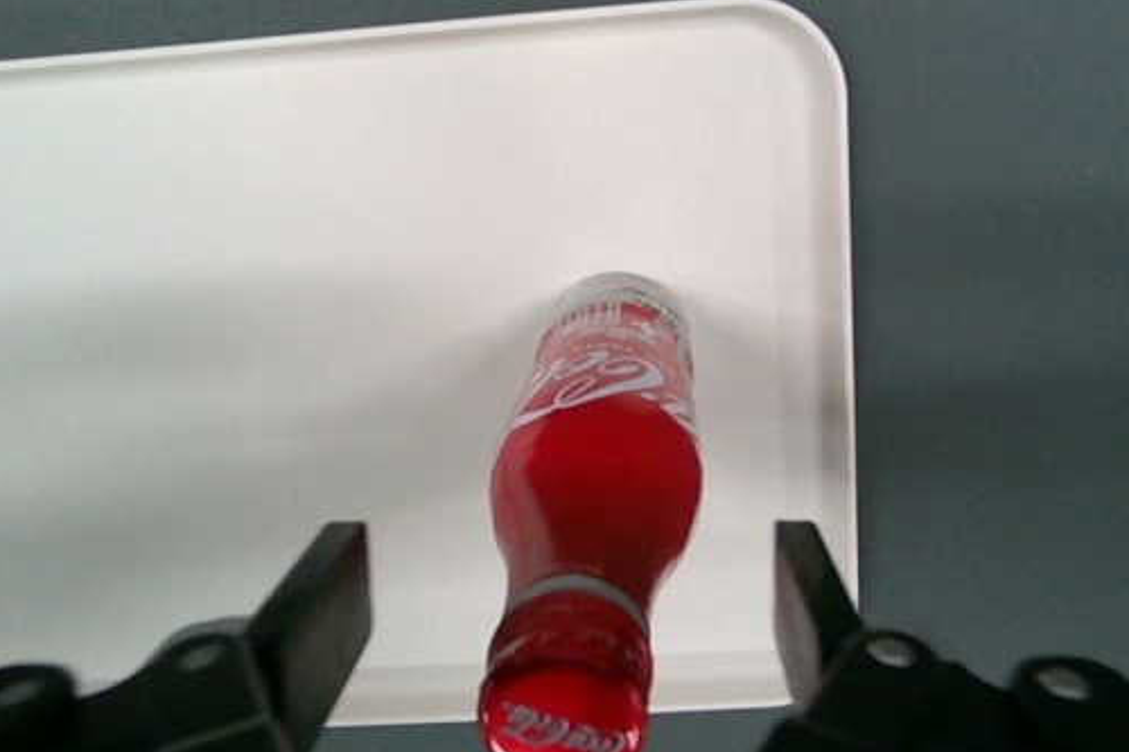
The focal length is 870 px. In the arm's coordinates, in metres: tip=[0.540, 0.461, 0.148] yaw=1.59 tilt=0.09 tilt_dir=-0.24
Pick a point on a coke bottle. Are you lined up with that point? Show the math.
Coke bottle: at (594, 502)
Where the gripper would land: (573, 478)
Offset right in the picture ≈ 0.004 m
Offset up in the picture ≈ -0.003 m
Picture right, in the arm's axes = (cos(yaw), sin(yaw)) = (cos(1.59), sin(1.59)) = (-0.019, 1.000)
Picture up, in the arm's axes = (-sin(yaw), cos(yaw)) = (-1.000, -0.019)
Move = offset right × picture right + offset up × picture up = 0.004 × (-0.019, 1.000) + (-0.003) × (-1.000, -0.019) = (0.003, 0.004) m
New position = tip + move = (0.540, 0.461) + (0.003, 0.004) = (0.543, 0.465) m
Distance to move = √(0.003² + 0.004²) = 0.005 m
Lined up (within 0.02 m)? 0.005 < 0.02, so yes
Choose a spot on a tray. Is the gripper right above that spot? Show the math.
Tray: at (224, 278)
Where the gripper would land: (573, 478)
Offset right in the picture ≈ -0.138 m
Offset up in the picture ≈ 0.013 m
Picture right, in the arm's axes = (cos(yaw), sin(yaw)) = (cos(1.59), sin(1.59)) = (-0.019, 1.000)
Picture up, in the arm's axes = (-sin(yaw), cos(yaw)) = (-1.000, -0.019)
Move = offset right × picture right + offset up × picture up = -0.138 × (-0.019, 1.000) + 0.013 × (-1.000, -0.019) = (-0.010, -0.138) m
New position = tip + move = (0.540, 0.461) + (-0.010, -0.138) = (0.530, 0.323) m
Distance to move = √((-0.010)² + (-0.138)²) = 0.138 m
Lined up (within 0.02 m)? 0.138 ≥ 0.02, so no
